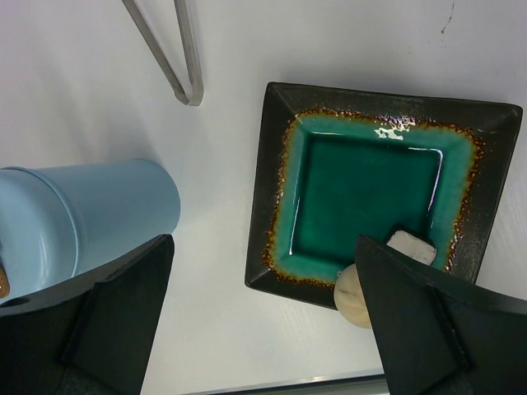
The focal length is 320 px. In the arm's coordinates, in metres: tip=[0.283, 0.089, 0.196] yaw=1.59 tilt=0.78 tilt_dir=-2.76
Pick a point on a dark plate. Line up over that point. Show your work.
Dark plate: at (354, 162)
Spot straight below the gripper: (325, 195)
Error right in the picture ≈ 0.027 m
Error up in the picture ≈ 0.031 m
Picture right, in the arm's axes = (cos(yaw), sin(yaw)) = (cos(1.59), sin(1.59)) = (-0.019, 1.000)
Picture up, in the arm's axes = (-sin(yaw), cos(yaw)) = (-1.000, -0.019)
Move = error right × picture right + error up × picture up = 0.027 × (-0.019, 1.000) + 0.031 × (-1.000, -0.019) = (-0.032, 0.026) m
New position = tip + move = (0.283, 0.089) + (-0.032, 0.026) = (0.251, 0.115) m
Distance to move = √((-0.032)² + 0.026²) = 0.041 m
Lined up before moving (within 0.02 m)? 0.041 ≥ 0.02, so no
